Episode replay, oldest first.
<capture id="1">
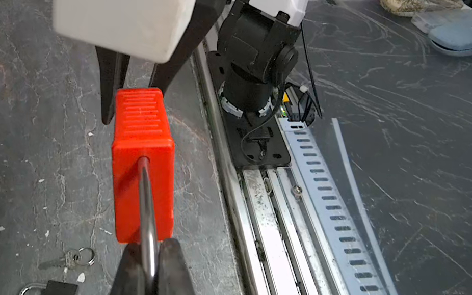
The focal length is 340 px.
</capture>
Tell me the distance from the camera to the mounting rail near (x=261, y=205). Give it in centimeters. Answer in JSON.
{"result_cm": 42.2}
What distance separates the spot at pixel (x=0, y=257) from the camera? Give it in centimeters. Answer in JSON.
{"result_cm": 31.5}
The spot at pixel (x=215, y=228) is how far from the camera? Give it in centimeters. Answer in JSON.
{"result_cm": 39.4}
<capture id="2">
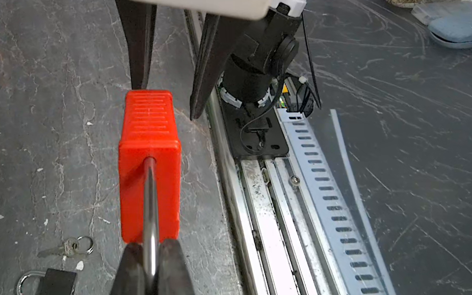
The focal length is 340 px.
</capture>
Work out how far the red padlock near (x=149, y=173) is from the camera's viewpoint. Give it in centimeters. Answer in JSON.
{"result_cm": 10.6}
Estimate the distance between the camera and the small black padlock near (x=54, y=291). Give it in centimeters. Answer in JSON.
{"result_cm": 30.3}
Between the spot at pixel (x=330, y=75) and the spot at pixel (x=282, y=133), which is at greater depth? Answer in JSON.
{"result": "spot at pixel (x=330, y=75)"}
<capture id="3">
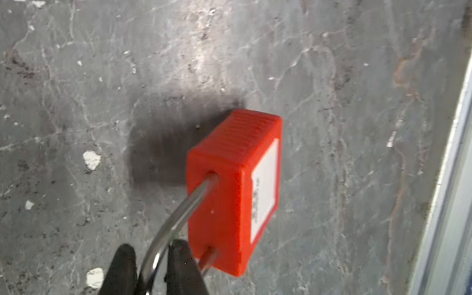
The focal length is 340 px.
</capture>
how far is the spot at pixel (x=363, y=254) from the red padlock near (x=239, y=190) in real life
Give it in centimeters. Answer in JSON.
{"result_cm": 14.5}
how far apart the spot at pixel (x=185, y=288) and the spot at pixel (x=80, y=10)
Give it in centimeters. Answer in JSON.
{"result_cm": 8.4}
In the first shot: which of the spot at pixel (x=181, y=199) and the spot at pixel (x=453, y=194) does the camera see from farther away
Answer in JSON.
{"result": "spot at pixel (x=453, y=194)"}
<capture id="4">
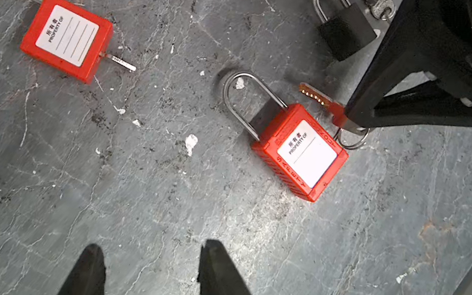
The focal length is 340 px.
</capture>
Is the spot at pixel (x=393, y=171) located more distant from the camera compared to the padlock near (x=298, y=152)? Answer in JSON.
{"result": true}
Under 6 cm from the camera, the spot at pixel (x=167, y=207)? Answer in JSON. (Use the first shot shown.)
{"result": false}
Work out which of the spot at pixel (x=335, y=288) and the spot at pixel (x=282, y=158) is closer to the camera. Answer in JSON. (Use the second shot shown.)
{"result": "spot at pixel (x=335, y=288)"}
